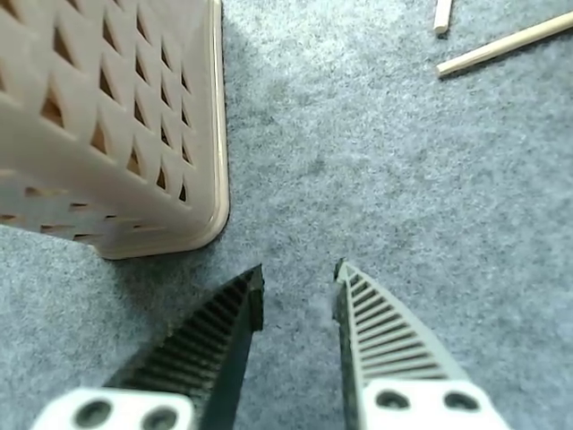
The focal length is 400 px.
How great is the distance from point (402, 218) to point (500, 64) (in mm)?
76

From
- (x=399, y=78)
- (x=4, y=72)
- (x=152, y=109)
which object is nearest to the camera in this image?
(x=4, y=72)

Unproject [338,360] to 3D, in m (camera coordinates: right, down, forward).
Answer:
(0.020, 0.054, 0.151)

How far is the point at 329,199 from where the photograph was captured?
0.170 metres

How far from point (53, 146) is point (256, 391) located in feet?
0.376

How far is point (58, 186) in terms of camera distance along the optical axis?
102 mm

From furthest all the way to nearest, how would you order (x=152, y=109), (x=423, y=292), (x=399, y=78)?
(x=399, y=78), (x=423, y=292), (x=152, y=109)

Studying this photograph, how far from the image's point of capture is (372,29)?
0.185 meters

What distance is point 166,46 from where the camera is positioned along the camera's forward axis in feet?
0.482

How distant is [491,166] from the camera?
0.515 ft

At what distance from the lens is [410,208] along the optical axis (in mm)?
160

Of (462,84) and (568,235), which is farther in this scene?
(462,84)

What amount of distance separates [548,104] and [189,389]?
0.536ft

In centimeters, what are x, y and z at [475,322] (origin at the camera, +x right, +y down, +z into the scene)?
(6.8, 3.9, 14.5)

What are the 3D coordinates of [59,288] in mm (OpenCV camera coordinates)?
(-107, 35, 191)

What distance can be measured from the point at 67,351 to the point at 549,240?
20.3 centimetres

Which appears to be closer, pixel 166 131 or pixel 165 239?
pixel 166 131

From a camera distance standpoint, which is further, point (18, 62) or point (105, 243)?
point (105, 243)

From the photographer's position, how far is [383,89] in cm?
17.6

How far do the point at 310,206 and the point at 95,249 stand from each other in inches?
4.13

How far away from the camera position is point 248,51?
0.653 ft

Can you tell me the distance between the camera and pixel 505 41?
6.54 inches

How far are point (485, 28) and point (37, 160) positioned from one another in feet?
0.576
